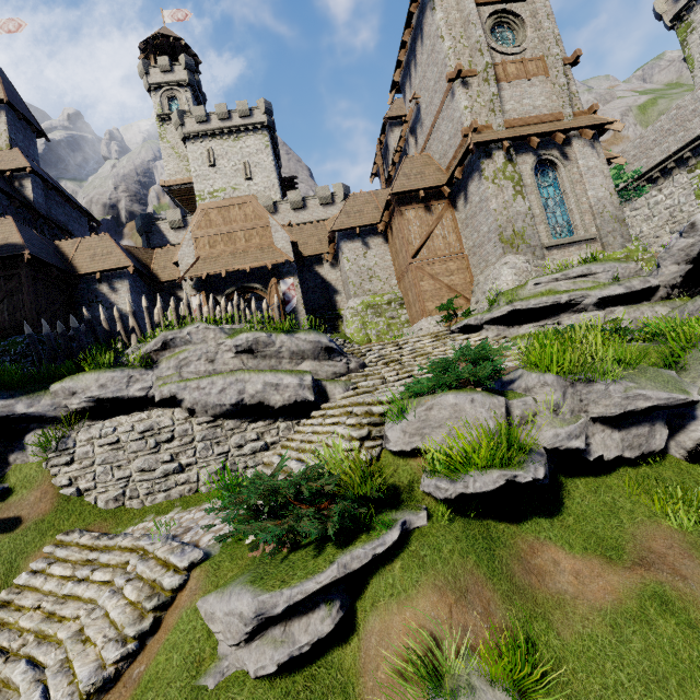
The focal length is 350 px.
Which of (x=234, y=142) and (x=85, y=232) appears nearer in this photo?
(x=85, y=232)

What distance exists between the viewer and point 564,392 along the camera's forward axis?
6180mm

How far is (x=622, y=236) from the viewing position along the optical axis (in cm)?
1534

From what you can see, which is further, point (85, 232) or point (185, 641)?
point (85, 232)

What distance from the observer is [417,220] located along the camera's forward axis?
18.1m

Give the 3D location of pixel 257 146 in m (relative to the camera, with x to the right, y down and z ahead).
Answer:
(-11.20, -24.71, 42.41)

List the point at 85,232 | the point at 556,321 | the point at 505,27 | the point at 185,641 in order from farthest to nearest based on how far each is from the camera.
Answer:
the point at 85,232 → the point at 505,27 → the point at 556,321 → the point at 185,641

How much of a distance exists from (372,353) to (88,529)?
10496mm

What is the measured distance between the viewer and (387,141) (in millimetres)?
26203

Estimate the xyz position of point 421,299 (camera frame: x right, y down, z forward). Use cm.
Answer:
(358, -254, 1747)

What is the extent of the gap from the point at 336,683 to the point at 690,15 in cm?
6545

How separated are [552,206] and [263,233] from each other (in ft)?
49.1

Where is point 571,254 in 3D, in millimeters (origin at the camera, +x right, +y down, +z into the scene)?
(9655, -4172, 15258)

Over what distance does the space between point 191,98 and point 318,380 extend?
167 feet

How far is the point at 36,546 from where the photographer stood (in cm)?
873

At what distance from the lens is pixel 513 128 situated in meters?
15.8

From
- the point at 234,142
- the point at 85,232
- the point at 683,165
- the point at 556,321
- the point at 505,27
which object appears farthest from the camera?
the point at 234,142

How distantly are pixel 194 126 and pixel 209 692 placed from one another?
51.1 meters

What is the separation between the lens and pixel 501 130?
15.6m

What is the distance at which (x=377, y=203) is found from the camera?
21812 mm

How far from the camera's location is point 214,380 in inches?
424

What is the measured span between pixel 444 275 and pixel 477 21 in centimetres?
1124

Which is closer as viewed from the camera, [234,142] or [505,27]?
[505,27]
